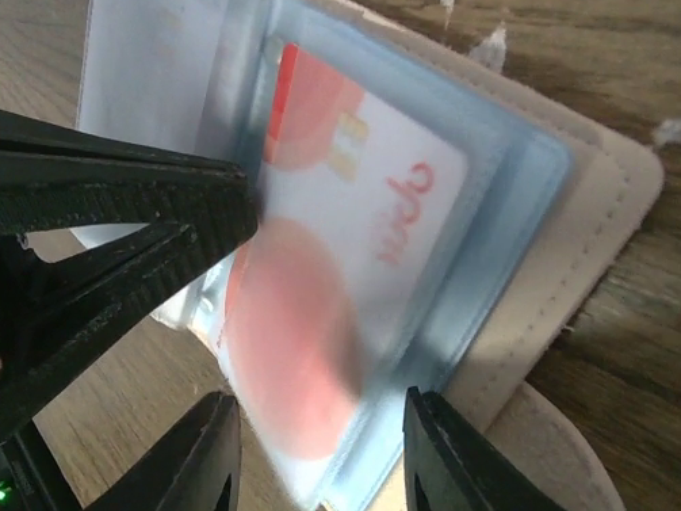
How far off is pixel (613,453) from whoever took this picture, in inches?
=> Around 3 inches.
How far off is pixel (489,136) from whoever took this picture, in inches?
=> Around 3 inches.
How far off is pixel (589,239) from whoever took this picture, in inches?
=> Around 3 inches.
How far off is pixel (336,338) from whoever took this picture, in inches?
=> Around 4 inches.
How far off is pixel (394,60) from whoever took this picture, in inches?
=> Around 4 inches.
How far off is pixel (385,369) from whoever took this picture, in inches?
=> Around 4 inches.
